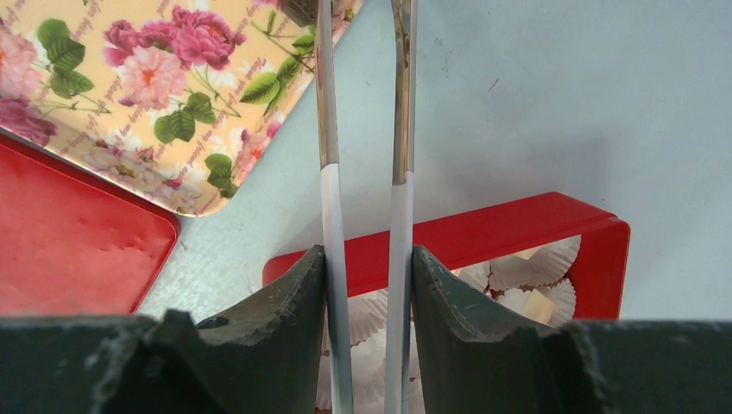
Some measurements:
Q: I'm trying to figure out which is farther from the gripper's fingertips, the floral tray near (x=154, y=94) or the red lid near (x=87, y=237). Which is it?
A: red lid
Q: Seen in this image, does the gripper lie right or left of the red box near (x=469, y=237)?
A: left
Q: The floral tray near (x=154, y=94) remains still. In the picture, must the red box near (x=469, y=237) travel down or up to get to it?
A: up
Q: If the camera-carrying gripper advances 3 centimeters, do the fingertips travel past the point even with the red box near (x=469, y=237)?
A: No
